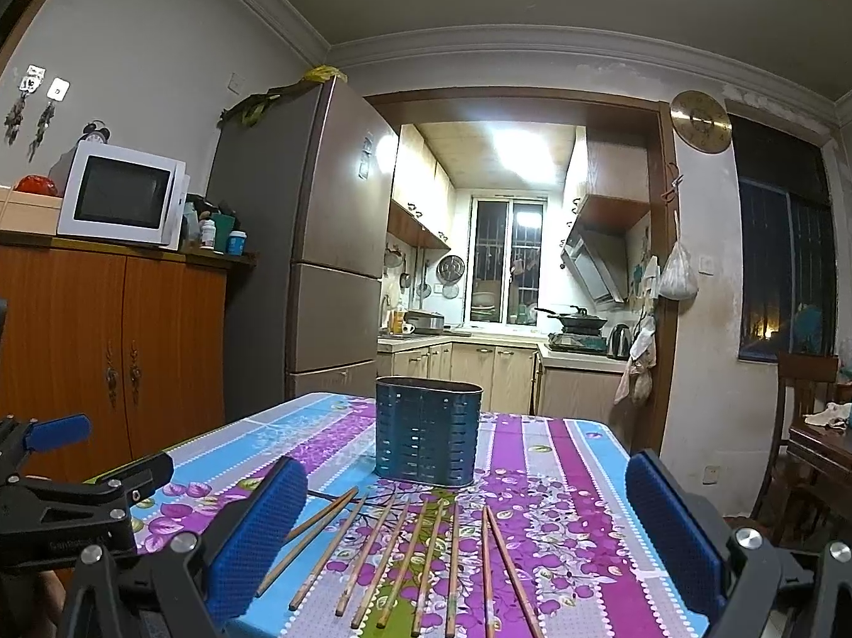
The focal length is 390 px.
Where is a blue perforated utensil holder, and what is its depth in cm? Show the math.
Location: (428, 419)
Opposite edges: (376, 427), (477, 436)
Apparent size = √((477 - 376)² + (436 - 427)²) = 101 px
Actual size ≈ 14.1 cm
Distance from the camera = focal length × actual size / apparent size = 390 × 14.1 / 101 = 54.4 cm
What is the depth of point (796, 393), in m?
1.391
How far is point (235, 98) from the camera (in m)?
1.211
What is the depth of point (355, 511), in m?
0.413
